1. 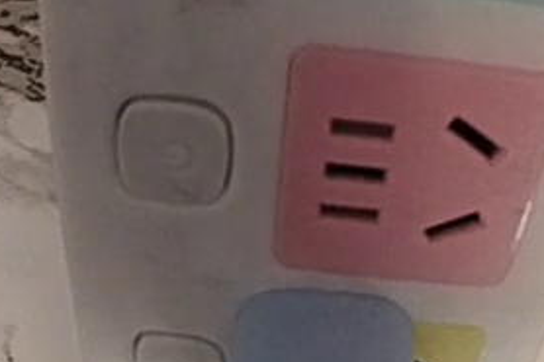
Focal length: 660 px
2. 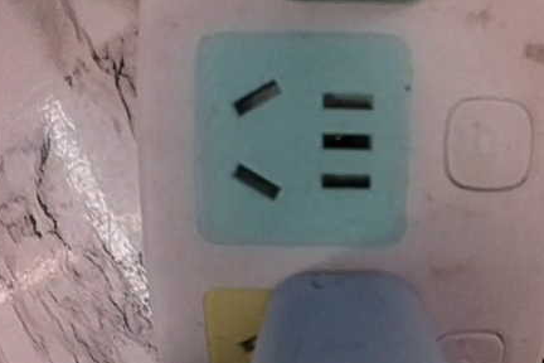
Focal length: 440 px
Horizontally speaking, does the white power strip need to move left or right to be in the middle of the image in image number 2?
left
